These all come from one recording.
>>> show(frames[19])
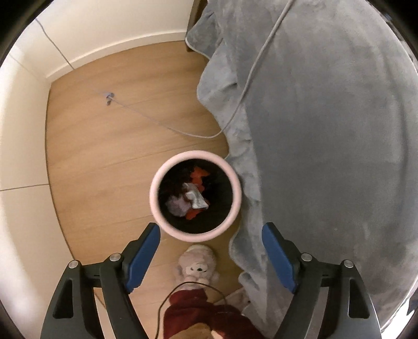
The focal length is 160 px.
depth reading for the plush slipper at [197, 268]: 46.1 centimeters
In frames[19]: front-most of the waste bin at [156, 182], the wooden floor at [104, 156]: The waste bin
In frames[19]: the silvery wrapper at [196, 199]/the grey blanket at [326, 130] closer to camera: The grey blanket
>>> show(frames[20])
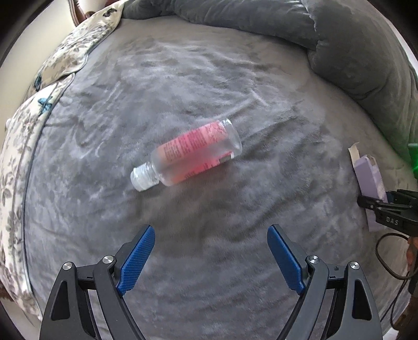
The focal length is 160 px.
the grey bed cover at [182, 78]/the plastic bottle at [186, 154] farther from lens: The grey bed cover
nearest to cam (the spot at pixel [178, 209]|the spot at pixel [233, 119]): The spot at pixel [178, 209]
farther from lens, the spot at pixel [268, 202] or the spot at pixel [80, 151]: The spot at pixel [80, 151]
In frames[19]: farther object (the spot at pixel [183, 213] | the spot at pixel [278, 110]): The spot at pixel [183, 213]
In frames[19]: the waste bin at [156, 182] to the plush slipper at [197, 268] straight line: 33.7 centimeters
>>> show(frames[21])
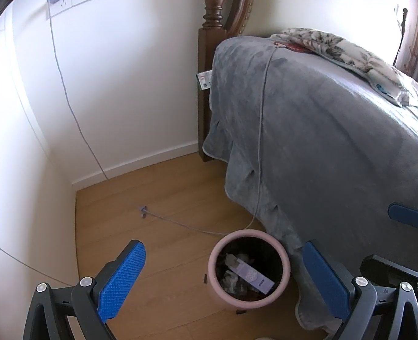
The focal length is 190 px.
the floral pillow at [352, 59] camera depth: 27.6 centimeters
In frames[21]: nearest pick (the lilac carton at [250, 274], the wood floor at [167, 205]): The lilac carton
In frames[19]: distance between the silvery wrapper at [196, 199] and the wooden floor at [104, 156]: 33.3 centimeters
